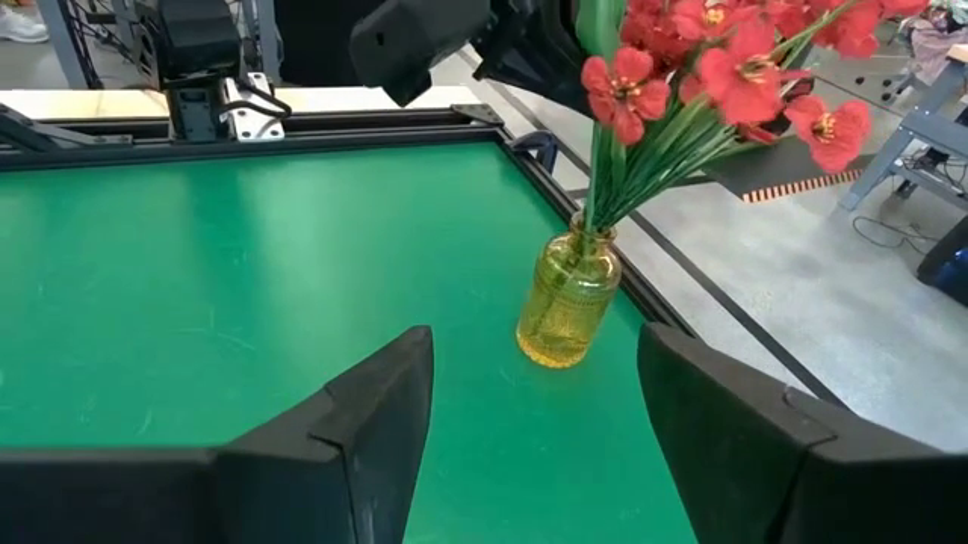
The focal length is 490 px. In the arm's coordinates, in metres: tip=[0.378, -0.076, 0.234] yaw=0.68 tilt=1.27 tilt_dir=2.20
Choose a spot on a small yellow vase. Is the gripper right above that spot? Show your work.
Small yellow vase: pixel (567, 302)
Where the gripper would land: below the image
Error right in the image ≈ 0.081 m
Error up in the image ≈ 0.206 m
Image right, in the arm's axes = (cos(yaw), sin(yaw)) = (cos(0.68), sin(0.68)) = (0.778, 0.629)
Image up, in the arm's axes = (-sin(yaw), cos(yaw)) = (-0.629, 0.778)
Move = error right × image right + error up × image up = 0.081 × (0.778, 0.629) + 0.206 × (-0.629, 0.778) = (-0.067, 0.211) m
New position = tip + move = (0.378, -0.076) + (-0.067, 0.211) = (0.311, 0.135) m
Distance to move = √((-0.067)² + 0.211²) = 0.221 m
Lined up (within 0.02 m)? 0.221 ≥ 0.02, so no
